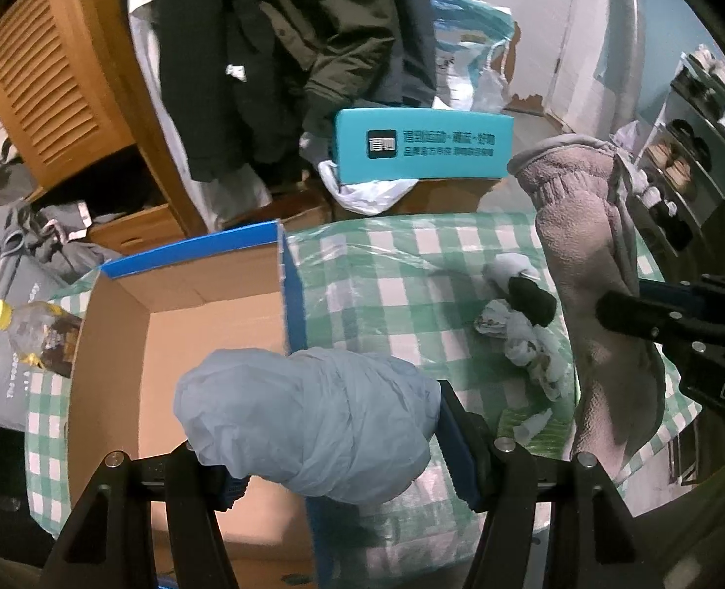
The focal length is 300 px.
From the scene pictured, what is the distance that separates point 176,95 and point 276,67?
0.18 m

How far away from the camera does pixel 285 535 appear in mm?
210

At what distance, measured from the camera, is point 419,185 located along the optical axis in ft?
1.77

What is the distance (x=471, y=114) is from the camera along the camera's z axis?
0.45m

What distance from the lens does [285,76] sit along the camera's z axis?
1.456 feet

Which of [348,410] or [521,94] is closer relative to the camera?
[348,410]

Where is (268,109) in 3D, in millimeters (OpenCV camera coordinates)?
(-161, -328, 439)

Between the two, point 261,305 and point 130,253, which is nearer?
point 261,305

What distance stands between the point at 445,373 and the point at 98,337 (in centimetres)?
37.4

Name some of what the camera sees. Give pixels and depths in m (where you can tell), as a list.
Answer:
- glove (592, 250): 0.120 m
- shoe rack (695, 136)
- wooden wardrobe (61, 77)
- yellow cap (1, 315)
- teal carton (425, 144): 0.473 m
- black sock (531, 299): 0.293 m

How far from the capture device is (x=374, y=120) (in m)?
0.43

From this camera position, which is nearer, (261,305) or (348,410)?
(348,410)

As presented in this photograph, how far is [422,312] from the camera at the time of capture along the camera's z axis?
0.33 metres

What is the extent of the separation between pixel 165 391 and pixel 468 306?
14.59 inches

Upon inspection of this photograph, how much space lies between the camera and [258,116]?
0.45 meters

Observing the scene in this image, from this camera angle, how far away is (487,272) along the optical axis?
0.36 metres

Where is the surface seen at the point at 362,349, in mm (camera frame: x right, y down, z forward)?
(0, 55, 296)

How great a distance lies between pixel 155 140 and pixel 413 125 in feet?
1.92
